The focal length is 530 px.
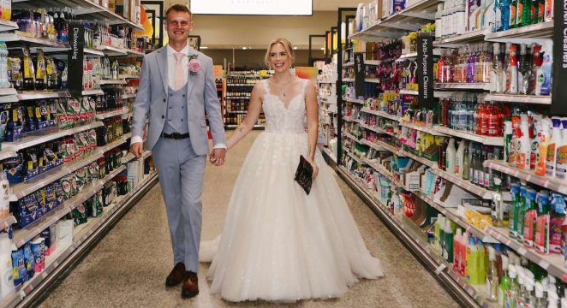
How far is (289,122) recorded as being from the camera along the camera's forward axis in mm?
3823

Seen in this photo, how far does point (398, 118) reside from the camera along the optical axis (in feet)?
17.3

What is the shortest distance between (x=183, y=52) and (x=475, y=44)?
2.05 metres

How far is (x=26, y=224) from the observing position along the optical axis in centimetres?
346

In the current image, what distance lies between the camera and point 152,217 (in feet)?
18.8

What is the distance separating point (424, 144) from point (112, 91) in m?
3.53

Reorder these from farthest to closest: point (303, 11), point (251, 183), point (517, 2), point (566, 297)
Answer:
point (303, 11), point (251, 183), point (517, 2), point (566, 297)

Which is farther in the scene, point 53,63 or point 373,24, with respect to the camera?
point 373,24

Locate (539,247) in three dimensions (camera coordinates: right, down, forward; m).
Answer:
(1.25, 0.46, 2.63)

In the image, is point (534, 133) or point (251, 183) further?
point (251, 183)

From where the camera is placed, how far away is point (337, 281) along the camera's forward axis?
3.53 metres

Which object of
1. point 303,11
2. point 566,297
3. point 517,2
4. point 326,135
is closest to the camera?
point 566,297

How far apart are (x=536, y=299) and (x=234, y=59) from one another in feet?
67.9

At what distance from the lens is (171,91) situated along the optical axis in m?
3.48

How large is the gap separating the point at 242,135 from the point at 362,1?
14.1m

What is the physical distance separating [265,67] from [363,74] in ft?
45.2

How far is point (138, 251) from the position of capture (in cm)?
448

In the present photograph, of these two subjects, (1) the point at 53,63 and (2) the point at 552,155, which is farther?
(1) the point at 53,63

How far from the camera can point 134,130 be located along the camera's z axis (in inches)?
137

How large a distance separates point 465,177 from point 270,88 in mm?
1518

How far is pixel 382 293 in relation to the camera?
3.60 m

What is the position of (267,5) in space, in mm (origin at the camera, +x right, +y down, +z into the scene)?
(-259, -2421, 8603)

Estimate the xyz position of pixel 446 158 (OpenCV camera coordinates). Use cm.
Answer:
(123, 4, 404)
